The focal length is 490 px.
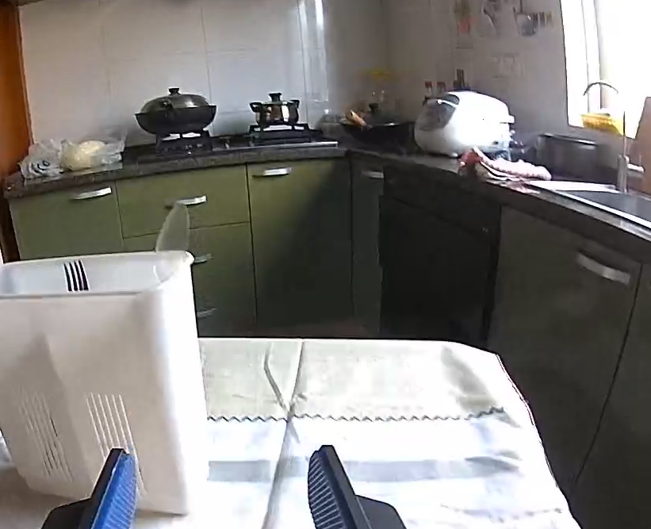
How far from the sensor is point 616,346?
74.9cm

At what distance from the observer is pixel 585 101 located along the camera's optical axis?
1.431 meters

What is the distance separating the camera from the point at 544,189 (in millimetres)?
998

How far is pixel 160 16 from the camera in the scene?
1.944m

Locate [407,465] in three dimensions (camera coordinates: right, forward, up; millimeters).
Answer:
(63, 323, -138)

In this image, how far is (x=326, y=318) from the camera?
6.661ft

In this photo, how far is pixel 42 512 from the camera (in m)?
0.256

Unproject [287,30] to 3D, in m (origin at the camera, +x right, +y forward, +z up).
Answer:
(-0.126, 2.156, 1.125)

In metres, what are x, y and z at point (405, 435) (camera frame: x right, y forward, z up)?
(0.065, 0.356, -0.127)

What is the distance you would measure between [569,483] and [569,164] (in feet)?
2.880

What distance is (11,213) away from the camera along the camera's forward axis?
1.480m

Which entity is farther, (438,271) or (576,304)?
(438,271)

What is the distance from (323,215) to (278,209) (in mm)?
179

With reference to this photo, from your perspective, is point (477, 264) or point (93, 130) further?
point (93, 130)

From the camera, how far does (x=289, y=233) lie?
1859 millimetres

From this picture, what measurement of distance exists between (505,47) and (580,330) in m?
1.246

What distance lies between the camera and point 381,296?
173.1 cm

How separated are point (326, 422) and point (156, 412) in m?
0.165

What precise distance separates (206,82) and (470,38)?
1.176 meters

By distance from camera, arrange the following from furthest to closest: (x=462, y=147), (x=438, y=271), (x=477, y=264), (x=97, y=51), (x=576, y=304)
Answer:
1. (x=97, y=51)
2. (x=462, y=147)
3. (x=438, y=271)
4. (x=477, y=264)
5. (x=576, y=304)

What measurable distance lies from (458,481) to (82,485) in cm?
25.6

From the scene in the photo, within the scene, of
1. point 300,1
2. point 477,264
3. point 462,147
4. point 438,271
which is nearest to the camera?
point 477,264

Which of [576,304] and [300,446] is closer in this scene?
[300,446]
